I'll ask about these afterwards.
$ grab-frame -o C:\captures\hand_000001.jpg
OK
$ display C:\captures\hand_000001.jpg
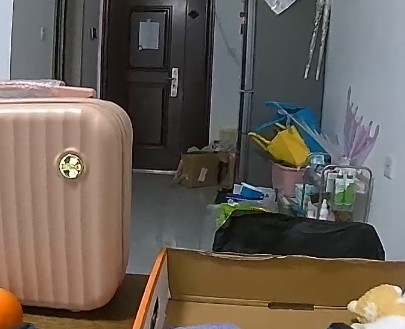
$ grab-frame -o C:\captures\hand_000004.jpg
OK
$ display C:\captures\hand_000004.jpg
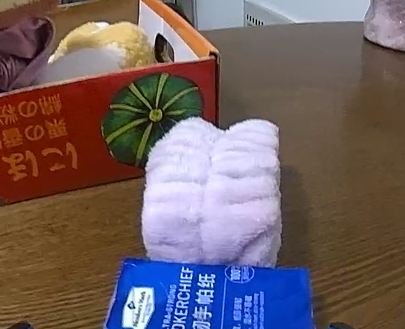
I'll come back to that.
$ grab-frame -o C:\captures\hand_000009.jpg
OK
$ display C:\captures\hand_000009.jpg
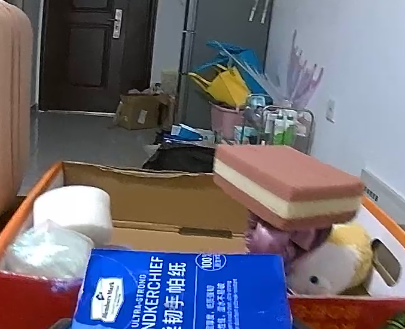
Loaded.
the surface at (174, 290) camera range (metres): 0.145
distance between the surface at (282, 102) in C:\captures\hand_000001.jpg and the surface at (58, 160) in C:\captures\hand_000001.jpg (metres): 2.703
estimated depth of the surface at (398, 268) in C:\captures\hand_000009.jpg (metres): 0.363
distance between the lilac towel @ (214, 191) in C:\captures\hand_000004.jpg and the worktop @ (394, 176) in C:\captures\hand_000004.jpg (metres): 0.149
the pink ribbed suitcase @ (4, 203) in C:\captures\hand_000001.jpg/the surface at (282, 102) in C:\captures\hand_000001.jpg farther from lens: surface at (282, 102) in C:\captures\hand_000001.jpg
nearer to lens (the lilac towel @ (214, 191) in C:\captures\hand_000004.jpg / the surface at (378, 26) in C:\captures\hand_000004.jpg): lilac towel @ (214, 191) in C:\captures\hand_000004.jpg
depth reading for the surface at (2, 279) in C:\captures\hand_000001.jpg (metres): 0.456
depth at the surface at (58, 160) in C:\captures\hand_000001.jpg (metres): 0.434
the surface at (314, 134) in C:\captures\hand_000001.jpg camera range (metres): 2.365
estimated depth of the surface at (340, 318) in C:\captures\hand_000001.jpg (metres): 0.508
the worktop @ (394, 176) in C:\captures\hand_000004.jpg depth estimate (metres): 0.267
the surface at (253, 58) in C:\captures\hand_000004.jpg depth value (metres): 0.448
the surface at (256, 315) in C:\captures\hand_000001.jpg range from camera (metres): 0.507
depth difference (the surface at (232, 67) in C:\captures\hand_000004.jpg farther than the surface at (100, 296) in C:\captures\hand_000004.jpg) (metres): 0.234
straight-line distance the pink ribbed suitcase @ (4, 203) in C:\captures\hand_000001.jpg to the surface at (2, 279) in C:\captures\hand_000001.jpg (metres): 0.090
